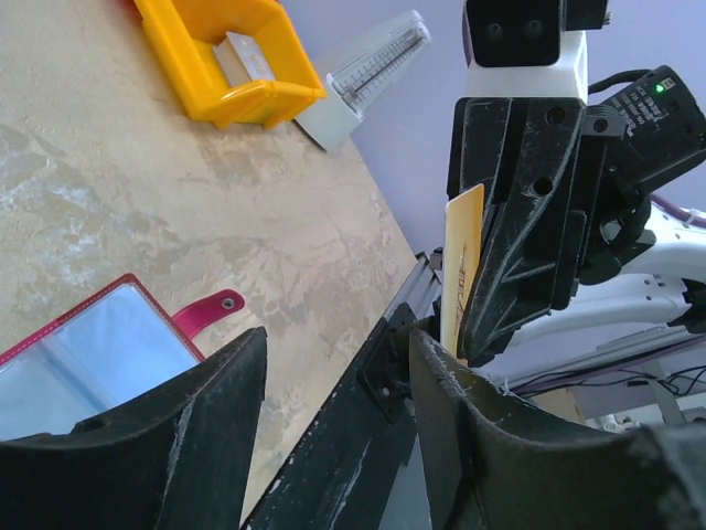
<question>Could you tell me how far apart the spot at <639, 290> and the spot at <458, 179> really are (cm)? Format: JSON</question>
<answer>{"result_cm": 35.8}</answer>
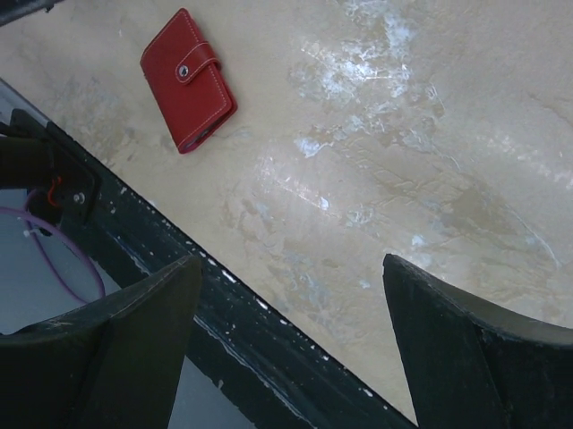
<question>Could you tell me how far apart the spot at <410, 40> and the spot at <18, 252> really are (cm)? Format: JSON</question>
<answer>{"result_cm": 59.6}</answer>
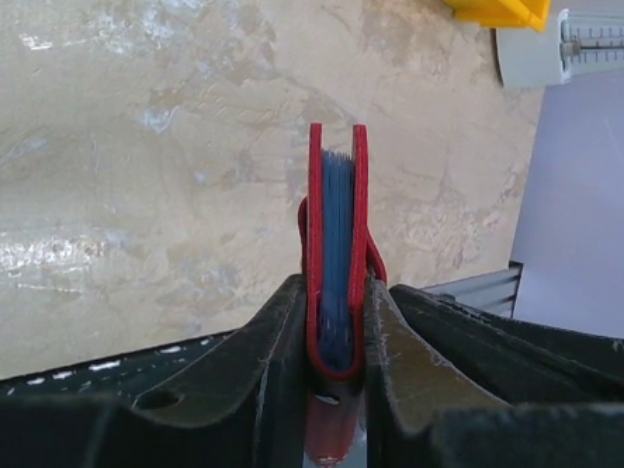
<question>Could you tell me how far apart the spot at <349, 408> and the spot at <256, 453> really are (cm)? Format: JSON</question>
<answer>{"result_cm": 4.8}</answer>
